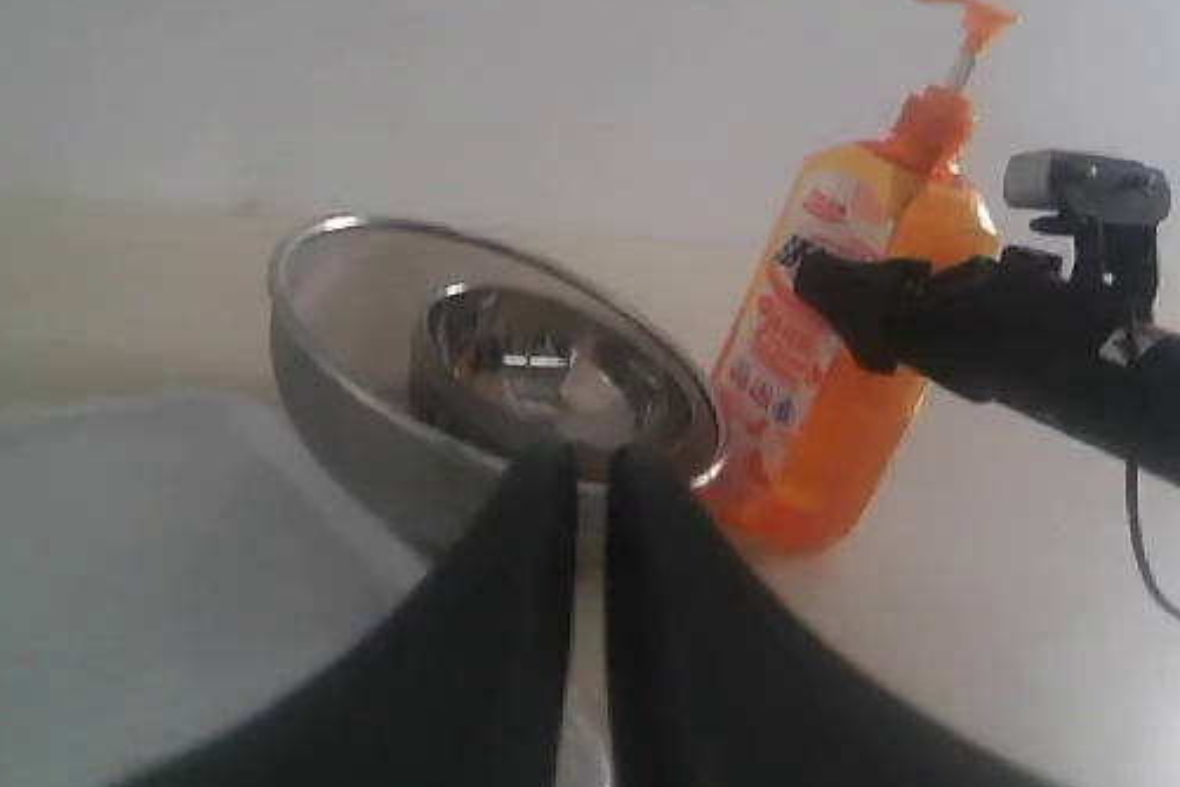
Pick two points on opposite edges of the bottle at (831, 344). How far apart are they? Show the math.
Physical size ≈ 28.6 cm
Opposite edges: (739, 533), (998, 7)
Size in pixels = √((998 − 739)² + (533 − 7)²) = 586 px
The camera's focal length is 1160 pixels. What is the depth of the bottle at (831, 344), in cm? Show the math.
Distance = focal length × physical size / size in pixels = 1160 × 28.6 / 586 = 56.6 cm
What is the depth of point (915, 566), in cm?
62.1
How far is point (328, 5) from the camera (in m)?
0.704
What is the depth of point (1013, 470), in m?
0.793
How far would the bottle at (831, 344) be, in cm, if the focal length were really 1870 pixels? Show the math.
Distance = focal length × physical size / size in pixels = 1870 × 28.6 / 586 = 91.3 cm
